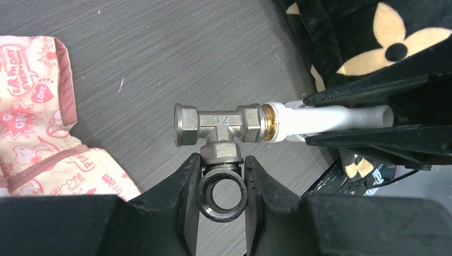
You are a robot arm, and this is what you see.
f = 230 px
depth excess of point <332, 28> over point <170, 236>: 36 centimetres.
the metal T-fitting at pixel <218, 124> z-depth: 14 centimetres.
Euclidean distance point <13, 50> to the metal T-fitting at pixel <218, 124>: 35 centimetres.
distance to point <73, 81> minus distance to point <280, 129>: 21 centimetres.
